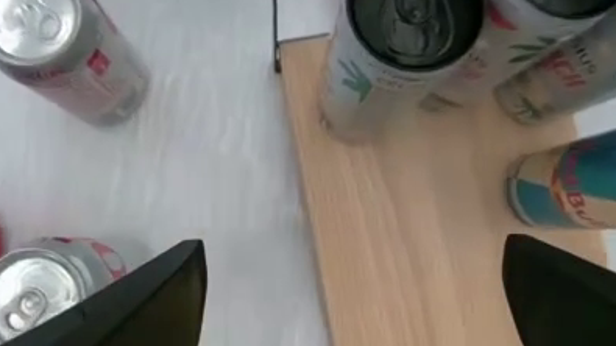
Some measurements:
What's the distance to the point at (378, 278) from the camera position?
0.338 meters.
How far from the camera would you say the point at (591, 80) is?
0.262 meters.
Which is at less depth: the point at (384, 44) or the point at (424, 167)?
The point at (384, 44).
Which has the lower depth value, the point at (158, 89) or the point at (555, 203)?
The point at (555, 203).
